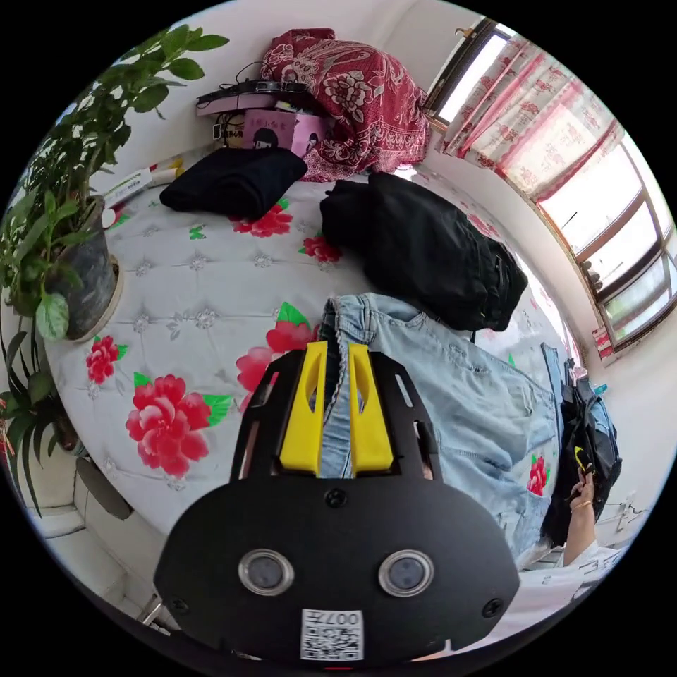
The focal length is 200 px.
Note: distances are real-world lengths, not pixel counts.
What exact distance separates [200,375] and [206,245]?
0.26 m

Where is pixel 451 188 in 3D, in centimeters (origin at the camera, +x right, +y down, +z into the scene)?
(82.1, -115.1, 106.3)

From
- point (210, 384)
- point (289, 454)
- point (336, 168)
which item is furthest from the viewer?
point (336, 168)

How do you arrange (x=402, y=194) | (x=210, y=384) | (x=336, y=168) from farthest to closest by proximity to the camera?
1. (x=336, y=168)
2. (x=402, y=194)
3. (x=210, y=384)

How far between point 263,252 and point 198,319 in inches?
6.89

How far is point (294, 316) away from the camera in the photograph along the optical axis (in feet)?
1.02

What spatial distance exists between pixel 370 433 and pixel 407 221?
35.9cm

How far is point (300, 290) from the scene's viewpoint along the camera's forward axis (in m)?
0.33

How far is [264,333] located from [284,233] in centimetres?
24.1

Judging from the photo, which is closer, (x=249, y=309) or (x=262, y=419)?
(x=262, y=419)

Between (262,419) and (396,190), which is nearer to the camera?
(262,419)

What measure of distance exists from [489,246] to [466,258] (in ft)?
0.39

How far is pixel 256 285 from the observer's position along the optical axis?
1.026 feet

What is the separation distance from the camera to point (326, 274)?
14.38 inches

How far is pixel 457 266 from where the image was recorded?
1.067 feet

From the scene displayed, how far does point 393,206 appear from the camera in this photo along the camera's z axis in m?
0.30

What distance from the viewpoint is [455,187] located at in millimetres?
1065

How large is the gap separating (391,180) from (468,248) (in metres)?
0.22

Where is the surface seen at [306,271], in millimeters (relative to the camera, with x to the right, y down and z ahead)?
(-65, -135, 354)

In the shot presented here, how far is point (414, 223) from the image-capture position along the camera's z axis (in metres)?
0.31

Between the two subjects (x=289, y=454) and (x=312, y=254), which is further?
(x=312, y=254)

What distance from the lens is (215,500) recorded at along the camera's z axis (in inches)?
1.61

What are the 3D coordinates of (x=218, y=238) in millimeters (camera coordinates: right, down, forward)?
(-250, -214, 325)
